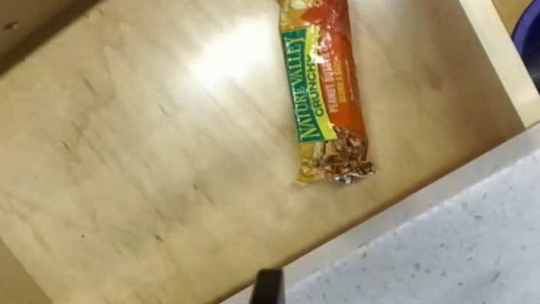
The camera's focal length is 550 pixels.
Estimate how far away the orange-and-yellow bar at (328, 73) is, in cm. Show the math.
Physical size ~ 4.1 cm
Edges: (288, 79), (355, 70)
Apparent size = sqrt((355 - 288)**2 + (79 - 70)**2) = 68 px
Distance = focal length * physical size / apparent size = 550 * 4.1 / 68 = 33.2 cm
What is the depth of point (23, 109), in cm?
37.7
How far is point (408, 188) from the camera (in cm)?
37.0
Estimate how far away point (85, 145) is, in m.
0.380
